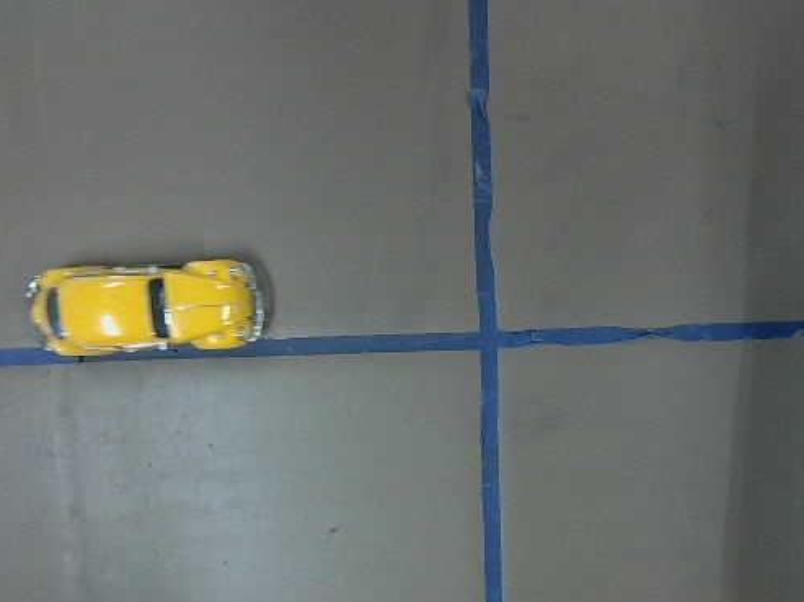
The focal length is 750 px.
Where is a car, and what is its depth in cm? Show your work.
Pixel: (149, 309)
Edges: (29, 314), (267, 302)
Span in pixels = √((267 - 29)² + (314 - 302)²) = 238 px
Physical span ≈ 12.9 cm
Distance = focal length · physical span / span in pixels = 750 · 12.9 / 238 = 40.7 cm
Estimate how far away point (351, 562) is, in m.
0.451
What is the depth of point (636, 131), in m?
0.410
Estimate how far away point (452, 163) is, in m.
0.412
